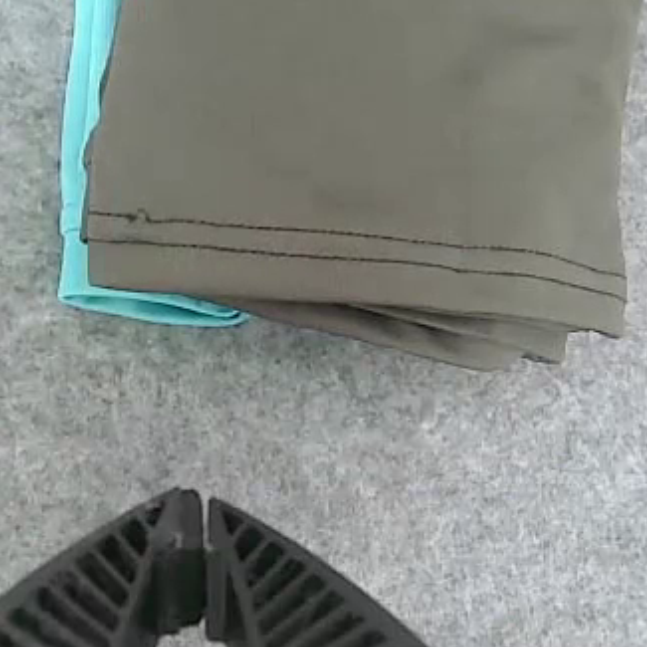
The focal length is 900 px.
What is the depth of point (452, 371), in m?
0.287
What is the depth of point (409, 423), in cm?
28.2
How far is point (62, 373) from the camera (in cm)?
25.6
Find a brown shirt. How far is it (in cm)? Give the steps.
Location: (371, 92)
Edge pixels: (67, 92), (623, 136)
Span in pixels = sqrt((623 - 67)**2 + (136 - 92)**2) = 558 px
Physical span ~ 16.1 cm
Distance from the camera = focal length * physical span / span in pixels = 900 * 16.1 / 558 = 26.0 cm
